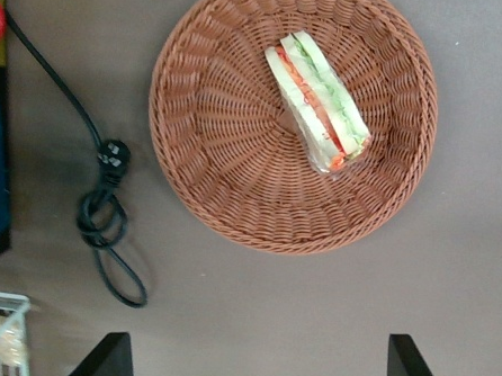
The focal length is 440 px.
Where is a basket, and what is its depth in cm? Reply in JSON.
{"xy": [214, 150], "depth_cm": 50.2}
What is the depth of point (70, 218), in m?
0.550
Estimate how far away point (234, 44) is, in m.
0.461
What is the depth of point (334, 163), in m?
0.389
